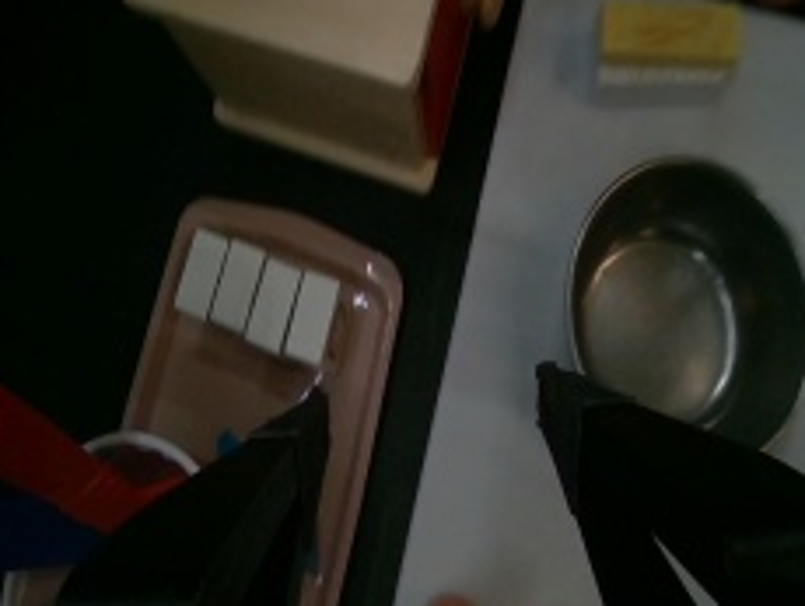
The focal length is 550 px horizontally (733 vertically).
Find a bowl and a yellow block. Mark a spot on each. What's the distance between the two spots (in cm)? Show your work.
Bowl: at (691, 299), depth ~ 30.6 cm
Yellow block: at (635, 33), depth ~ 30.2 cm
Gap across the image ~ 11.5 cm
Depth gap = 30.6 - 30.2 = 0.4 cm
Total distance = sqrt(gap across the image**2 + depth gap**2) = sqrt(11.5**2 + 0.4**2) = 11.5 cm
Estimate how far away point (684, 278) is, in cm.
30.8
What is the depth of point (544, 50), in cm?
33.9
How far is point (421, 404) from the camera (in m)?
0.32
